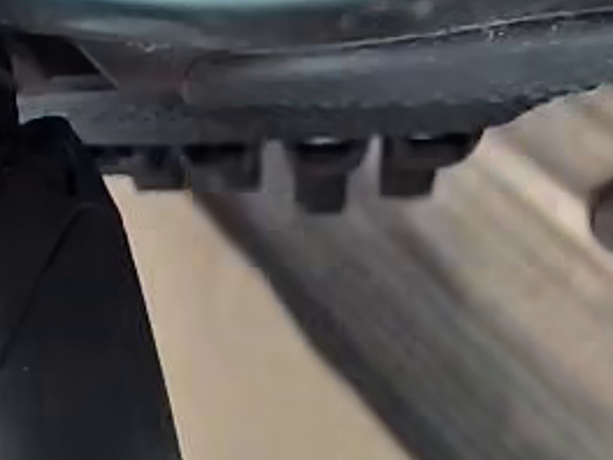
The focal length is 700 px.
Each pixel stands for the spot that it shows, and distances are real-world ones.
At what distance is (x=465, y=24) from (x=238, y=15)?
0.02 metres

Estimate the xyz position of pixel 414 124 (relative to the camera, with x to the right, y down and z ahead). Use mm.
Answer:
(13, -13, 88)

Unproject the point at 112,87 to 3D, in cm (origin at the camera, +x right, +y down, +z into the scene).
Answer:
(-2.1, -1.6, 7.5)

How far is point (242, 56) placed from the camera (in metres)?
0.07

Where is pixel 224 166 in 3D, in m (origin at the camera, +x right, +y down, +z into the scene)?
(-0.013, -0.010, 0.106)

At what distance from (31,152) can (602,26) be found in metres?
0.05

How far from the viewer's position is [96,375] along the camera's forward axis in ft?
0.21

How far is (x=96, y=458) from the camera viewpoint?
6.4cm

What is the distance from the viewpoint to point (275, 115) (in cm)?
8.2

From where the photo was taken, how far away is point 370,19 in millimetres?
54

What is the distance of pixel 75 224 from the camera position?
0.215 ft

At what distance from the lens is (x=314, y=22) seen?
0.174ft

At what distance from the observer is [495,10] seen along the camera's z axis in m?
0.06

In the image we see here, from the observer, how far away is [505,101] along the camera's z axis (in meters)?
0.08
